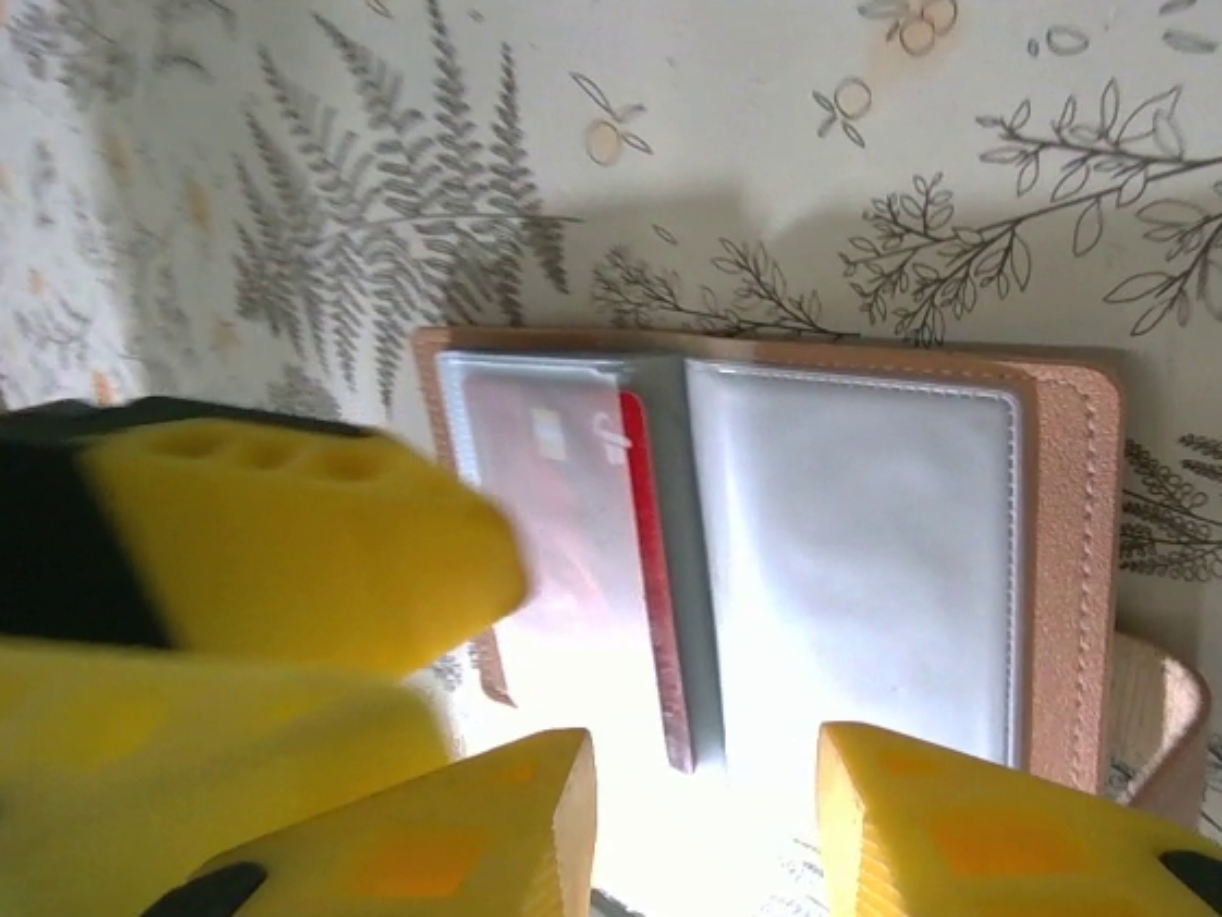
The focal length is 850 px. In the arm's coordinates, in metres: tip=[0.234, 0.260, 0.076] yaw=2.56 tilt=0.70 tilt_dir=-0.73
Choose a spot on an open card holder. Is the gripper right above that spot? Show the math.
Open card holder: at (865, 530)
Going straight down, the gripper lands at: (918, 582)
Offset right in the image: about -0.010 m
Offset up in the image: about 0.006 m
Image right, in the arm's axes = (cos(yaw), sin(yaw)) = (cos(2.56), sin(2.56)) = (-0.836, 0.549)
Image up, in the arm's axes = (-sin(yaw), cos(yaw)) = (-0.549, -0.836)
Move = offset right * image right + offset up * image up = -0.010 * (-0.836, 0.549) + 0.006 * (-0.549, -0.836) = (0.005, -0.011) m
New position = tip + move = (0.234, 0.260) + (0.005, -0.011) = (0.239, 0.249) m
Distance to move = sqrt(0.005^2 + (-0.011)^2) = 0.012 m
Lined up (within 0.02 m)? 0.012 < 0.02, so yes
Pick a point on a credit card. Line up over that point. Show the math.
Credit card: at (571, 552)
Going straight down, the gripper lands at: (918, 582)
Offset right in the image: about -0.078 m
Offset up in the image: about -0.019 m (measured parallel to the ground, though from here the point appears above the landing spot)
Image right, in the arm's axes = (cos(yaw), sin(yaw)) = (cos(2.56), sin(2.56)) = (-0.836, 0.549)
Image up, in the arm's axes = (-sin(yaw), cos(yaw)) = (-0.549, -0.836)
Move = offset right * image right + offset up * image up = -0.078 * (-0.836, 0.549) + (-0.019) * (-0.549, -0.836) = (0.076, -0.027) m
New position = tip + move = (0.234, 0.260) + (0.076, -0.027) = (0.310, 0.233) m
Distance to move = sqrt(0.076^2 + (-0.027)^2) = 0.081 m
Lined up before moving (within 0.02 m)? 0.081 >= 0.02, so no
